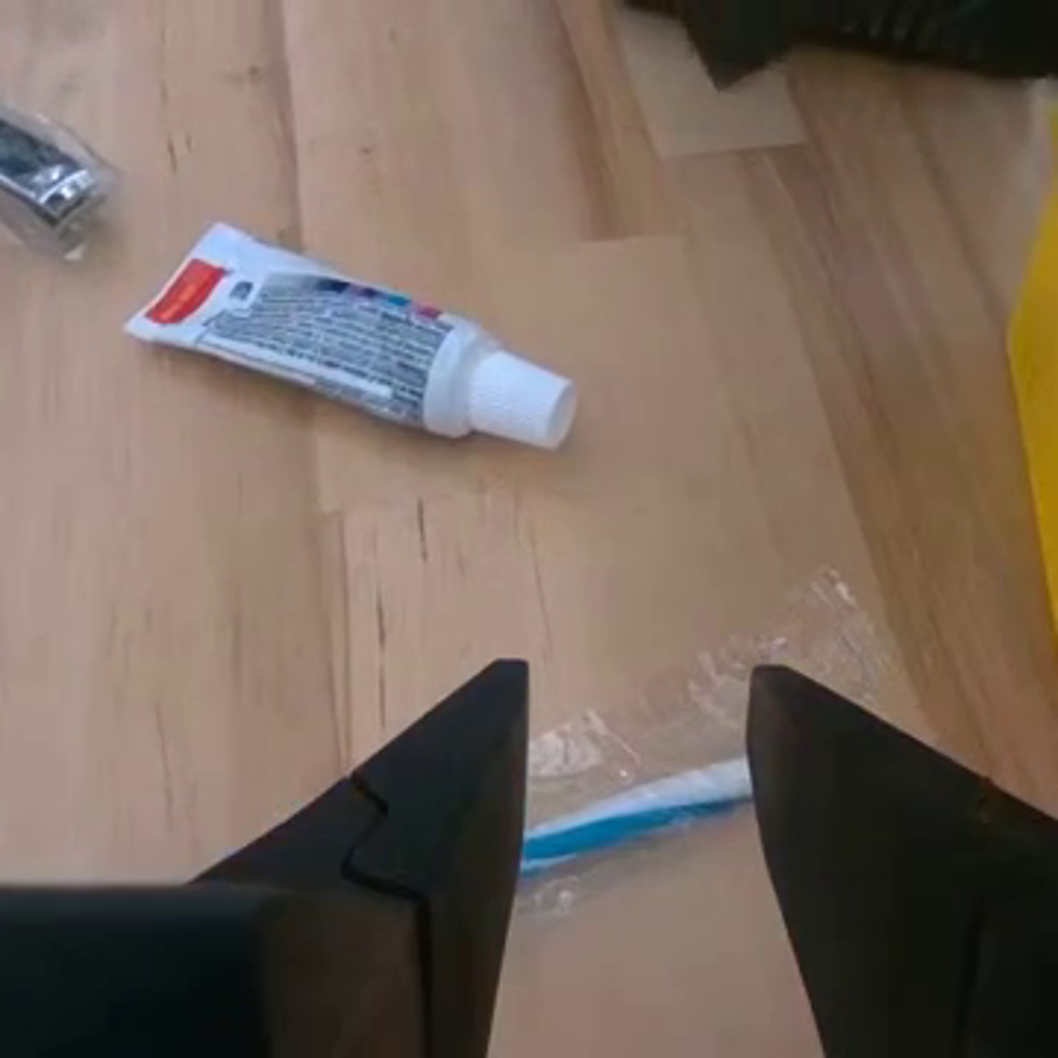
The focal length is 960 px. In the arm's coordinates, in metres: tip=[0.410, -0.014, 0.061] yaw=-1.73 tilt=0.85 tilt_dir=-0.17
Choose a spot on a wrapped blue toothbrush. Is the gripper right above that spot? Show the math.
Wrapped blue toothbrush: pixel (636, 800)
Where the gripper would land: (625, 812)
Gap right in the picture ≈ 0.002 m
Gap up in the picture ≈ 0.001 m
Picture right, in the arm's axes = (cos(yaw), sin(yaw)) = (cos(-1.73), sin(-1.73)) = (-0.159, -0.987)
Picture up, in the arm's axes = (-sin(yaw), cos(yaw)) = (0.987, -0.159)
Move = gap right × picture right + gap up × picture up = 0.002 × (-0.159, -0.987) + 0.001 × (0.987, -0.159) = (0.001, -0.002) m
Target = tip + move = (0.410, -0.014) + (0.001, -0.002) = (0.411, -0.016) m
Length of the move = √(0.001² + (-0.002)²) = 0.002 m
Lined up (within 0.02 m)? 0.002 < 0.02, so yes
